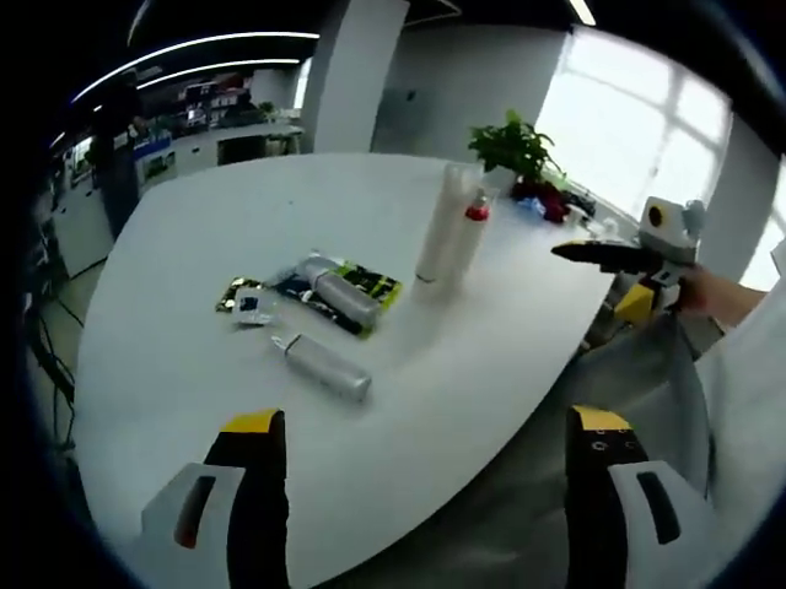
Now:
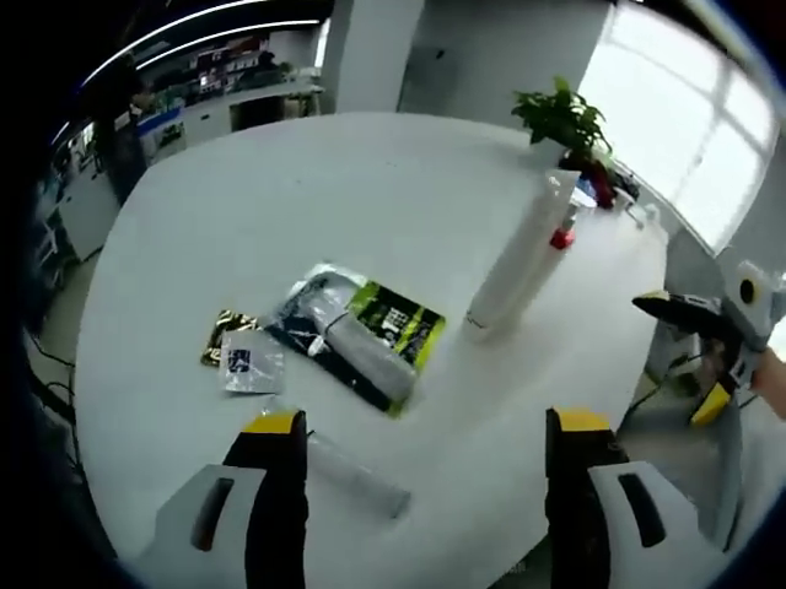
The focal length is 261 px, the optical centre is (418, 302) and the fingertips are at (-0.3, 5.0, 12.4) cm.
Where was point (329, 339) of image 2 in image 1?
[318, 289]
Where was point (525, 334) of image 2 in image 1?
[468, 294]
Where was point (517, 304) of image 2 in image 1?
[456, 267]
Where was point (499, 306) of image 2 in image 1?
[436, 262]
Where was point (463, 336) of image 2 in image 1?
[416, 294]
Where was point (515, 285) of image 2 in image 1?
[445, 242]
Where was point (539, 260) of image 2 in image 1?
[461, 228]
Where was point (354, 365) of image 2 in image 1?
[334, 305]
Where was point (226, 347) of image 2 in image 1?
[239, 297]
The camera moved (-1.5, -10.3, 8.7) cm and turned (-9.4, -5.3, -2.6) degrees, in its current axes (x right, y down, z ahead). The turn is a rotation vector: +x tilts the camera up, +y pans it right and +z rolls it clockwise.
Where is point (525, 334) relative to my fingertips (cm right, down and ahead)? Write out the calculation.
In image 1: (468, 294)
Lens distortion: small
Corrected for the turn = (468, 294) rotated by (9.4, 5.3, 2.6) degrees = (496, 253)
Parallax in y = 253 - 334 = -81 px
Pixels from centre = 253 - 302 = -49 px
Depth = (focal length * move down - pixels from centre * move ahead) / parallax = (261 * (-10.3) - (-49) * 8.7) / (-81) = (-2688.3 - (-426.3)) / (-81) = -2262 / (-81) = 27.9 cm
Right of the camera: about 12.2 cm
Down from the camera: about 3.7 cm
Offset = (right, down, depth) - fingertips = (12.2, 3.7, 27.9) - (-0.3, 5.0, 12.4) = (12.5, -1.3, 15.5) cm
Between the fingers? no
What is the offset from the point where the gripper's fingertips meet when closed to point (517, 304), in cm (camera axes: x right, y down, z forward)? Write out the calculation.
In image 1: (456, 267)
Lens distortion: small
Corrected for the turn = (456, 267) rotated by (9.4, 5.3, 2.6) degrees = (486, 223)
Parallax in y = 223 - 304 = -81 px
Pixels from centre = 223 - 302 = -79 px
Depth = (focal length * move down - pixels from centre * move ahead) / parallax = (261 * (-10.3) - (-79) * 8.7) / (-81) = (-2688.3 - (-687.3)) / (-81) = -2001 / (-81) = 24.7 cm
Right of the camera: about 9.9 cm
Down from the camera: about 0.3 cm
Offset = (right, down, depth) - fingertips = (9.9, 0.3, 24.7) - (-0.3, 5.0, 12.4) = (10.2, -4.7, 12.3) cm
Between the fingers? no
